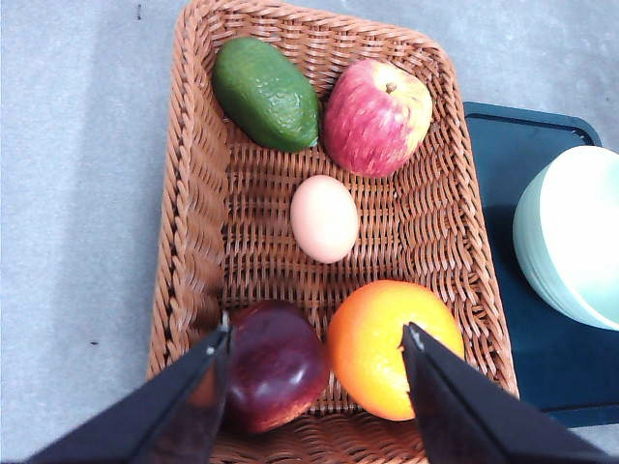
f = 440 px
Input: If you scatter-plot the objects' pixel coordinates on matplotlib's default y-up axes without inverting them, which of the egg at x=323, y=208 or the red-yellow apple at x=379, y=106 is plotted higher?
Output: the egg
Input: If you read the image row by row starting at the bottom edge, which of the red-yellow apple or the egg at x=323, y=208 comes up first?
Output: the egg
Input: From the camera's view, to catch the green avocado before it topples sideways into the red-yellow apple, put the support on its left or right side?
Output: right
Input: If the green avocado were stacked directly on top of the red-yellow apple, which way would the green avocado have to shift sideways in the image: left or right?
Output: right
